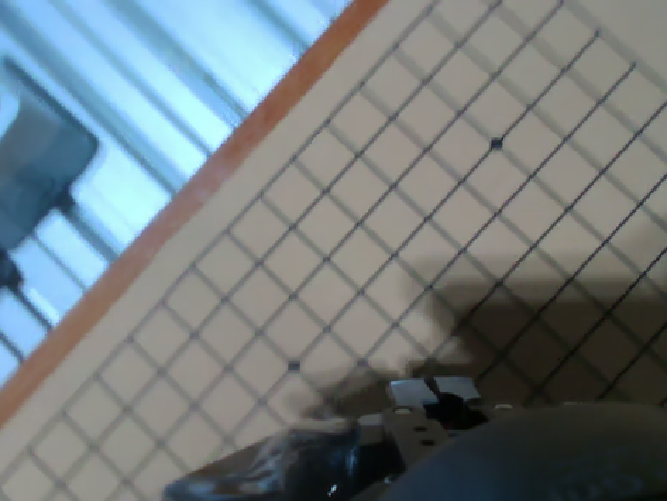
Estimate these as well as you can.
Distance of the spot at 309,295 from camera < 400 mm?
yes
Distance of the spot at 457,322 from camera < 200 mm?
no
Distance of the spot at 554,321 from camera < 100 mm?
no
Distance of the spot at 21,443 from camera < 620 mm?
yes
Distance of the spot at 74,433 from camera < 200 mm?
no
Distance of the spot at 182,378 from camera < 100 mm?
no
